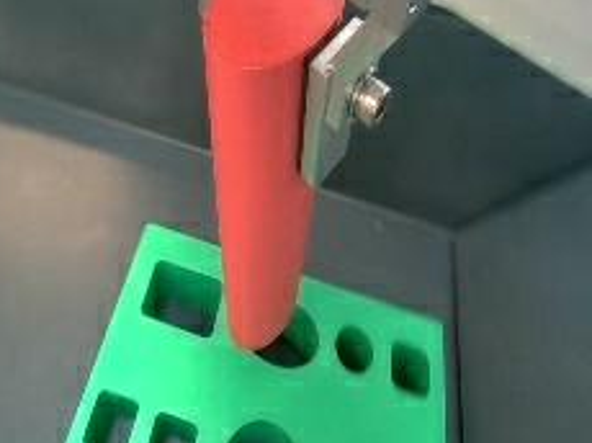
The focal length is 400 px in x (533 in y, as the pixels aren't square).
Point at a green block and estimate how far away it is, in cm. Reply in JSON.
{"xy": [361, 403], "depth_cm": 26.8}
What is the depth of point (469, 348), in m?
0.331
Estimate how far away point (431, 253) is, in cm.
38.6
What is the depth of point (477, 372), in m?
0.319
